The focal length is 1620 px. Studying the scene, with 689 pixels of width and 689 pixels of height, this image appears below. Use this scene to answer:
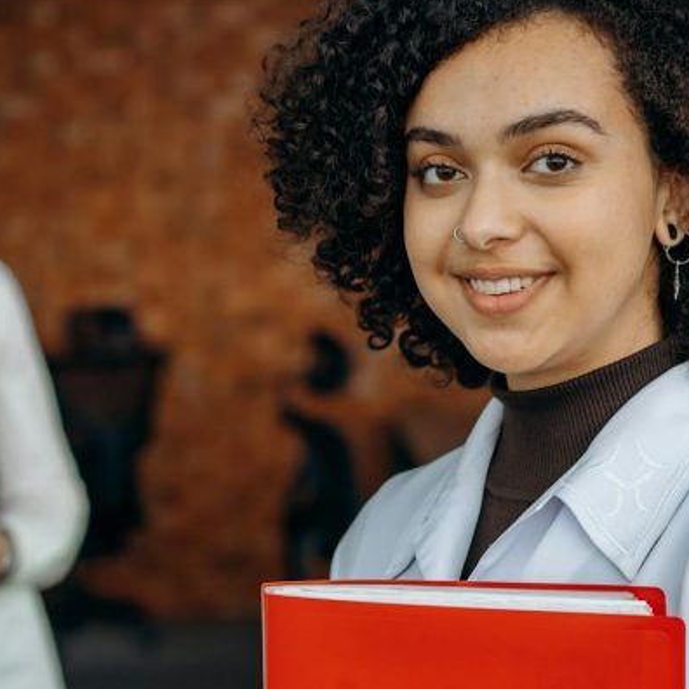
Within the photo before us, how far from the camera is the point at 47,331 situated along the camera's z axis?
6.92 metres

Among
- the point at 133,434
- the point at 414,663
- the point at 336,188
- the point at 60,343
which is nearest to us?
the point at 414,663

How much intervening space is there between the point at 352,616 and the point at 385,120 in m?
0.45

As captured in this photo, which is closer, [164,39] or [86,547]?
[86,547]

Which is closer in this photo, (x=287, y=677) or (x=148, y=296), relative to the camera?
(x=287, y=677)

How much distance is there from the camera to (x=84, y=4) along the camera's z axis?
6878 mm

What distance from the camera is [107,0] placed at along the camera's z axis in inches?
271

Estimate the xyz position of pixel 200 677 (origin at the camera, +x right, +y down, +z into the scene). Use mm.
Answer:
(-545, 1268, 6117)

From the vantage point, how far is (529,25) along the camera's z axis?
1100 mm

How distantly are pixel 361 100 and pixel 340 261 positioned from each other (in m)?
0.17

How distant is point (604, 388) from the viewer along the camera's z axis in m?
1.14

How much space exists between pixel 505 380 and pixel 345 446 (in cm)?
349

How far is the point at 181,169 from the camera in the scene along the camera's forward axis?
22.8 ft

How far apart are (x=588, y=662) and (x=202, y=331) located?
616 cm

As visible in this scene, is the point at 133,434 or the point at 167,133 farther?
the point at 167,133

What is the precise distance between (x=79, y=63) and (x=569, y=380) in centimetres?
602

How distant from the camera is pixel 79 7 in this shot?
271 inches

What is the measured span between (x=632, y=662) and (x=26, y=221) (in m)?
6.22

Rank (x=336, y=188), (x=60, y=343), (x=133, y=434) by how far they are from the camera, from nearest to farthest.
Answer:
(x=336, y=188)
(x=133, y=434)
(x=60, y=343)

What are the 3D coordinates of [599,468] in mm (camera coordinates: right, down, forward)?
(166, 81, 1066)

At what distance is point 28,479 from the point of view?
7.86 feet

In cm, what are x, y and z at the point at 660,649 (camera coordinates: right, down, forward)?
(17, 17, 89)

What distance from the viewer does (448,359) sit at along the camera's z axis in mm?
1430
